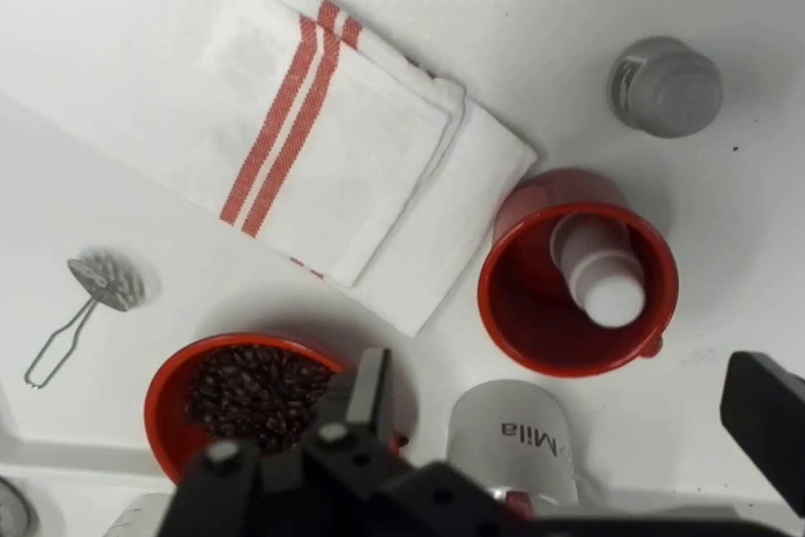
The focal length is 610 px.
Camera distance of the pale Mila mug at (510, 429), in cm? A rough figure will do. It's about 37 cm away.
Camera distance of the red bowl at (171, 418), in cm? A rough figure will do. It's about 40 cm away.
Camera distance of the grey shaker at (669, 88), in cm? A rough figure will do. It's about 25 cm away.
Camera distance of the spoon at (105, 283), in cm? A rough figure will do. It's about 40 cm away.
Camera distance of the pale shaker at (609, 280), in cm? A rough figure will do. It's about 29 cm away.
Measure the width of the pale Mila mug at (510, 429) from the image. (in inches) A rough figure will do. 3 in
